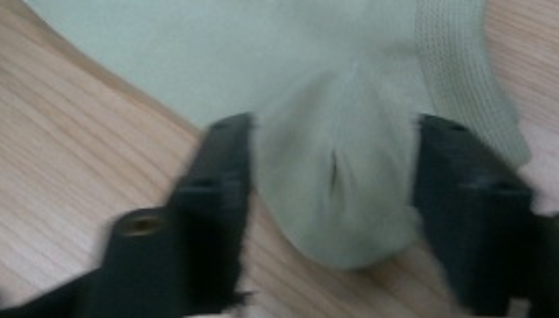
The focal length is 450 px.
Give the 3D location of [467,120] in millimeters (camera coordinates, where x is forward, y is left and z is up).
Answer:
(100, -43, 9)

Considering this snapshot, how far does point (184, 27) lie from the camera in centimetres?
15.4

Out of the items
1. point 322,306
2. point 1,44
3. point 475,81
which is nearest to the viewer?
point 475,81

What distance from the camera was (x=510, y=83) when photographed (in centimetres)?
13.4

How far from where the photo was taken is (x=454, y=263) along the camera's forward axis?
77 mm

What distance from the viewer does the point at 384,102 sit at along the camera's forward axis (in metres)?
0.105

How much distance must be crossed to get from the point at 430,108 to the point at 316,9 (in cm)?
5.1

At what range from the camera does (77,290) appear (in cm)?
6.8

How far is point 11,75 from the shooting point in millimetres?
167

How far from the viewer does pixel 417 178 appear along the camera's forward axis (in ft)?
0.302

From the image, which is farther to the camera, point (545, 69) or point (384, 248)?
point (545, 69)

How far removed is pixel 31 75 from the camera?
6.51 inches

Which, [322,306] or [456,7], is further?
[322,306]

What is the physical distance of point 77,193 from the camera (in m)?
0.147

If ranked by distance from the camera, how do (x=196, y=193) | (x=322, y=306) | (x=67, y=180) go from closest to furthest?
(x=196, y=193) → (x=322, y=306) → (x=67, y=180)

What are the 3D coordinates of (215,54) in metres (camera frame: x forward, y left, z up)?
(0.148, 0.021, 0.035)

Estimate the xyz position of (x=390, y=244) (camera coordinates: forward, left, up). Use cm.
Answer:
(10.5, -2.6, -2.0)

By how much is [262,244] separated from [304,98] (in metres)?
0.047

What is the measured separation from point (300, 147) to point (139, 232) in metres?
0.048

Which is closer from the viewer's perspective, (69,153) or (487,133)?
(487,133)

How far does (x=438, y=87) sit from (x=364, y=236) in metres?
0.039

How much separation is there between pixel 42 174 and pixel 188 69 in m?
0.060

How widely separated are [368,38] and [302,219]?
49mm
